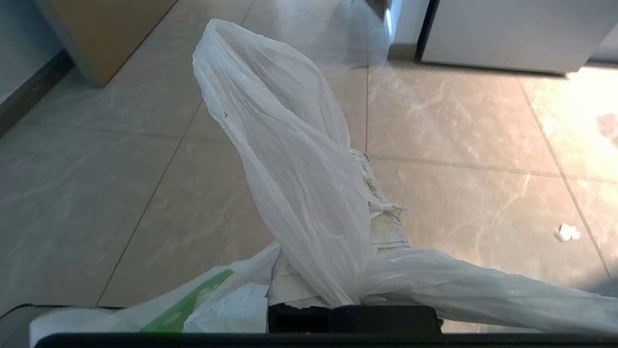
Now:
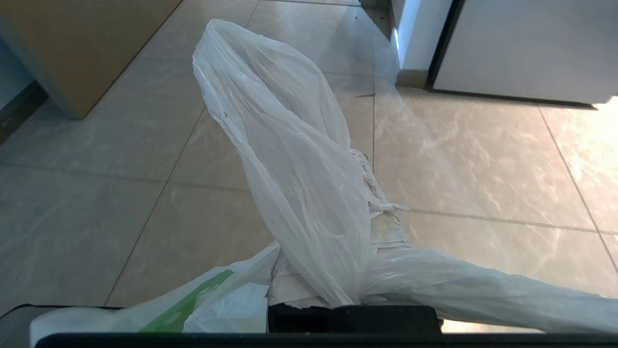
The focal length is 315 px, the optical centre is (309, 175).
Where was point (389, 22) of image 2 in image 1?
[382, 4]
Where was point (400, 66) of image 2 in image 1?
[391, 41]
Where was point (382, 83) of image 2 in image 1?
[376, 56]
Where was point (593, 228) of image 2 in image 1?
[558, 173]
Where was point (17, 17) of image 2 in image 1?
out of view
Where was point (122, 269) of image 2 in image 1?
[147, 206]
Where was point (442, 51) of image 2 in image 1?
[428, 25]
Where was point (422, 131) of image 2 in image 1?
[411, 97]
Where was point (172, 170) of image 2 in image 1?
[187, 128]
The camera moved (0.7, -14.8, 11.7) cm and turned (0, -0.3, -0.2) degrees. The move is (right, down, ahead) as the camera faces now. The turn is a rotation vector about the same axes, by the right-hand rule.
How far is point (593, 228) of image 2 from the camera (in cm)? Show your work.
Match in image 1: (558, 173)
Lens distortion: small
Without the rotation = (558, 173) rotated by (0, 0.3, 0.2) degrees = (561, 174)
Shift in y = 174 - 228 = -54 px
Pixels from centre = 174 - 175 = -1 px
Depth = (focal length * move down - pixels from centre * move ahead) / shift = (315 * (-14.8) - (-1) * 11.7) / (-54) = (-4662 - (-11.7)) / (-54) = -4650.3 / (-54) = 86.1 cm
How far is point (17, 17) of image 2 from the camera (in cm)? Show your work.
Match in image 1: out of view, so can't triangulate
Depth by eye ~ 83.9 cm
